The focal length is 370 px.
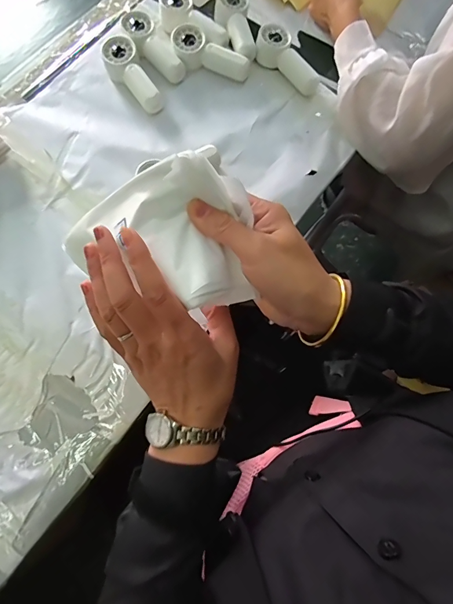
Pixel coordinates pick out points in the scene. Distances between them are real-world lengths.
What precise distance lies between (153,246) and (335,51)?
1.446ft

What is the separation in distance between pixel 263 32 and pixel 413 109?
242mm

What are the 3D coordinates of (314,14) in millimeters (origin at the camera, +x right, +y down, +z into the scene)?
(131, -426, 545)

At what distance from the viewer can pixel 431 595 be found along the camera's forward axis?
0.164 meters

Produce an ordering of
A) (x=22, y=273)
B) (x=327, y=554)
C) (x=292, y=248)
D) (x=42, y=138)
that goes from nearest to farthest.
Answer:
(x=327, y=554)
(x=292, y=248)
(x=22, y=273)
(x=42, y=138)

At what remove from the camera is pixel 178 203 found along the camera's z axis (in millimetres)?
291

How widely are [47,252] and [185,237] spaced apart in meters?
0.244

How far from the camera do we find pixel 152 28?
51.2cm

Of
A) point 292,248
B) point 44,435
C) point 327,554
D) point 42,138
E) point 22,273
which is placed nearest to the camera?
point 327,554

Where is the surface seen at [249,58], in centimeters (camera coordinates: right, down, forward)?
(3.3, -34.6, 52.4)

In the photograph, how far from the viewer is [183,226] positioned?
0.951 feet

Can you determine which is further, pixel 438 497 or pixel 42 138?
pixel 42 138

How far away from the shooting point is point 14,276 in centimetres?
43.3

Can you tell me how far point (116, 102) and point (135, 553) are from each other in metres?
0.520

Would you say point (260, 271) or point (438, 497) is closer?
point (438, 497)

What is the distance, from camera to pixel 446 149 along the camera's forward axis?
1.552 ft

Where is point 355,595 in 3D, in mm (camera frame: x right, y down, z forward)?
(63, 142, 179)

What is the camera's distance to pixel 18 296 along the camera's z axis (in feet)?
1.398

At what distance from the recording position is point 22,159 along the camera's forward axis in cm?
47.2

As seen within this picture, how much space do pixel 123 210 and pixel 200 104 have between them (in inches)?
11.63

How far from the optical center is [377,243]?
47.18 inches

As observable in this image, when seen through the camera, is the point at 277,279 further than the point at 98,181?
No

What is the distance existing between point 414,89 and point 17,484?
1.942 ft
